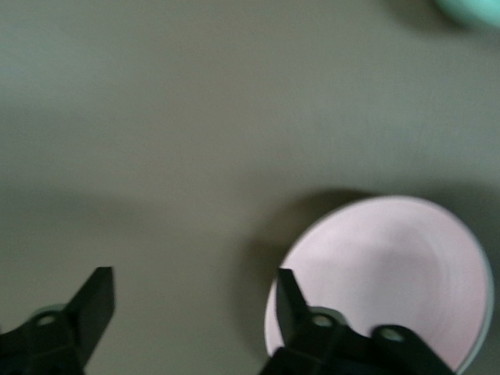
How far away is the pink plate located at (382, 276) from the hand's fingertips? Round it.

approx. 22 cm

